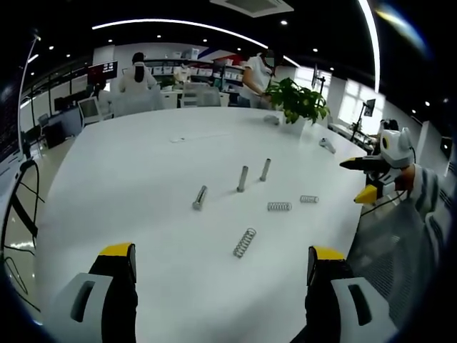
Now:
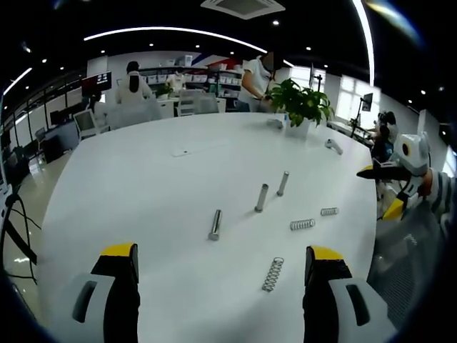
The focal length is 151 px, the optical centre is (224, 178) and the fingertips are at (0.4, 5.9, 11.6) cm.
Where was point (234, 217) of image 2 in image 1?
[217, 193]
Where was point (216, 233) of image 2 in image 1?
[199, 203]
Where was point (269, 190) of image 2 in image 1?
[250, 172]
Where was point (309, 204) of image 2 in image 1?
[291, 191]
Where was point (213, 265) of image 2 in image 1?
[193, 229]
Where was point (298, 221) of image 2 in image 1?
[275, 203]
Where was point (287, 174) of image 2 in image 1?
[269, 159]
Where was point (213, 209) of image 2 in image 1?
[200, 185]
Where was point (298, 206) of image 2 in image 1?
[279, 191]
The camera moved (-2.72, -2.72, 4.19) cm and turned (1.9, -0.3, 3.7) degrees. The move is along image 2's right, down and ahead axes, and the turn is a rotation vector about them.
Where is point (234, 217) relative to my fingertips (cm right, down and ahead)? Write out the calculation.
In image 1: (217, 193)
Lens distortion: small
Corrected for the turn = (217, 193) rotated by (-1.9, 0.3, -3.7) degrees = (219, 198)
Shift in y = 198 - 217 = -19 px
Pixels from centre = 198 - 178 = 20 px
Depth = (focal length · move down - pixels from centre · move ahead) / shift = (151 · (-2.72) - 20 · 4.19) / (-19) = (-410.72 - 83.8) / (-19) = -494.52 / (-19) = 26.0 cm
Right of the camera ≈ 1.7 cm
Down from the camera ≈ 6.9 cm
From the fingertips = (right, down, depth) - fingertips = (1.7, 6.9, 26.0) - (0.4, 5.9, 11.6) = (1.3, 1.0, 14.4) cm
Between the fingers? no
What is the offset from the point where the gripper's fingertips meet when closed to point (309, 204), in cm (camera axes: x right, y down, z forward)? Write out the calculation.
In image 1: (291, 191)
Lens distortion: too large to triangulate
Estimated depth ≈ 30.4 cm
Right of the camera ≈ 19.5 cm
Down from the camera ≈ 6.0 cm
From the fingertips = (right, down, depth) - fingertips = (19.5, 6.0, 30.4) - (0.4, 5.9, 11.6) = (19.1, 0.1, 18.8) cm
Between the fingers? no
